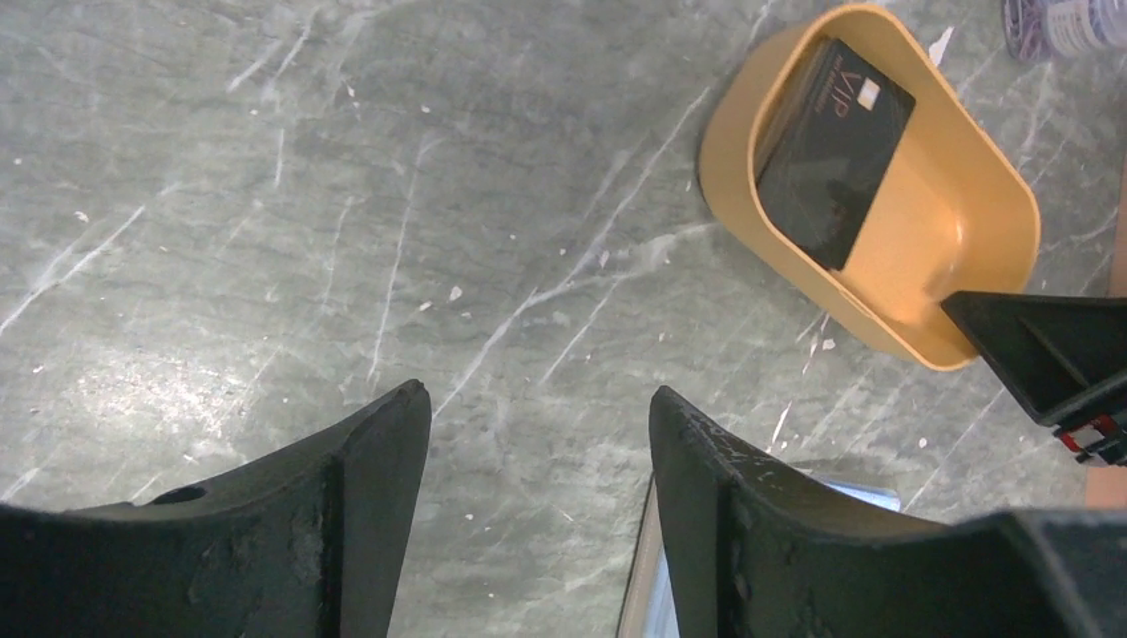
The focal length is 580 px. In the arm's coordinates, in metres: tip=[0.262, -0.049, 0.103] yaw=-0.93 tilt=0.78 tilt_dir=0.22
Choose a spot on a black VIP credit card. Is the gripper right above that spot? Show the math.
Black VIP credit card: at (835, 129)
Going straight down, the gripper lands at: (460, 322)
Error right in the image ≈ 0.160 m
Error up in the image ≈ 0.082 m
Image right, in the arm's axes = (cos(yaw), sin(yaw)) = (cos(-0.93), sin(-0.93)) = (0.598, -0.802)
Image up, in the arm's axes = (-sin(yaw), cos(yaw)) = (0.802, 0.598)
Move = error right · image right + error up · image up = 0.160 · (0.598, -0.802) + 0.082 · (0.802, 0.598) = (0.161, -0.079) m
Goal = tip + move = (0.262, -0.049) + (0.161, -0.079) = (0.423, -0.128) m
Length of the move = √(0.161² + (-0.079)²) = 0.179 m
Lined up (within 0.02 m)? 0.179 ≥ 0.02, so no
